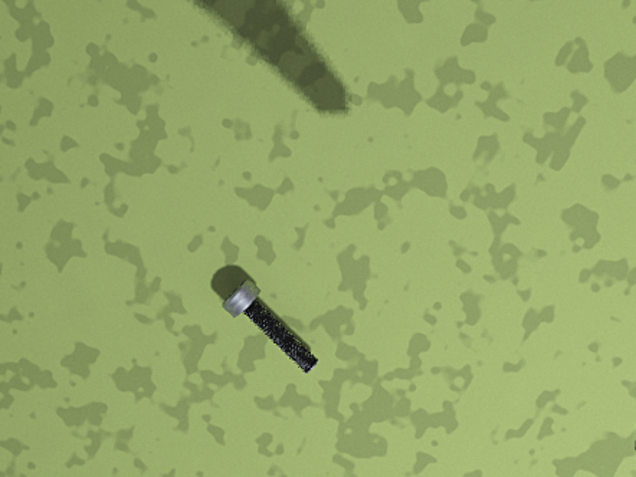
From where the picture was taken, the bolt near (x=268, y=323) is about 18.4 cm away.
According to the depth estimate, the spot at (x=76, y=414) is 20.2 cm from the camera.
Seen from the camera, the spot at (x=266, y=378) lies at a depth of 19.6 cm.
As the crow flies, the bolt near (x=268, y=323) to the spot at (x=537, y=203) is 8.7 cm.
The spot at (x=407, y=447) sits 19.8 cm from the camera.
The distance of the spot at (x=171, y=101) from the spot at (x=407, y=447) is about 13.0 cm.
